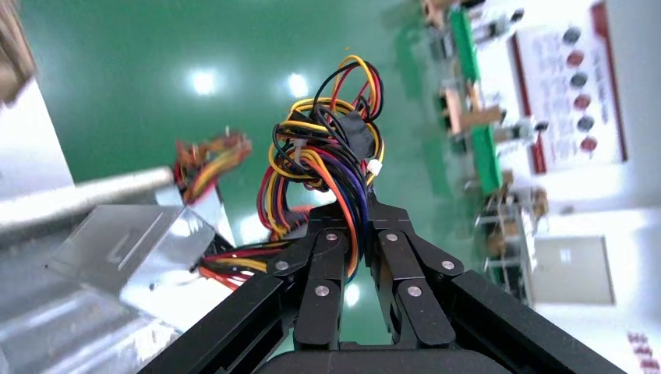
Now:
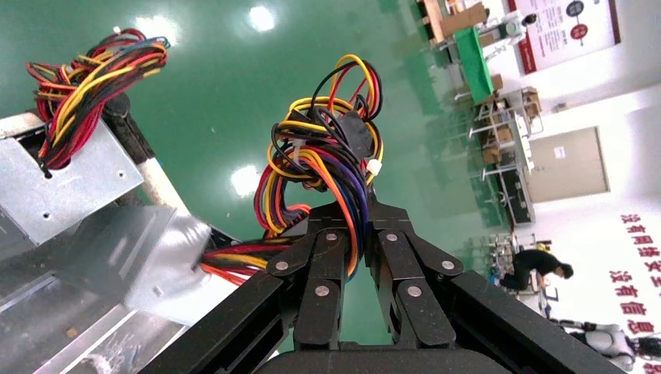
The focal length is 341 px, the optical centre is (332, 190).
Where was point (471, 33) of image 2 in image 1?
[486, 130]
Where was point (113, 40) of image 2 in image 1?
[222, 137]
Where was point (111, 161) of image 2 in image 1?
[211, 206]
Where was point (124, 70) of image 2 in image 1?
[231, 160]
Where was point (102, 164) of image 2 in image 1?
[207, 207]
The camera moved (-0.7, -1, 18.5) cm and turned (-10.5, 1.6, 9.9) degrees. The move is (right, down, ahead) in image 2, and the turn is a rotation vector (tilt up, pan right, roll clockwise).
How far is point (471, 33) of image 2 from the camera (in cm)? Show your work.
In image 1: (486, 130)
Lens distortion: small
Without the rotation = (486, 130) rotated by (10.5, -1.6, -9.9) degrees = (465, 37)
Disparity in x = 465 − 471 = -6 px, too small to triangulate
Depth by eye ≈ 478.4 cm
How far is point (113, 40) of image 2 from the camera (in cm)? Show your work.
In image 1: (222, 137)
Lens distortion: small
Without the rotation = (222, 137) rotated by (10.5, -1.6, -9.9) degrees = (193, 92)
Disparity in x = 193 − 113 = 80 px
Pixels from centre = 193 − 332 = -139 px
Depth = (focal length × move right − pixels from centre × move ahead) ÷ disparity = (341 × (-0.7) − (-139) × 18.5) ÷ 80 = (-238.7 − (-2571.5)) ÷ 80 = 2332.8 ÷ 80 = 29.2 cm
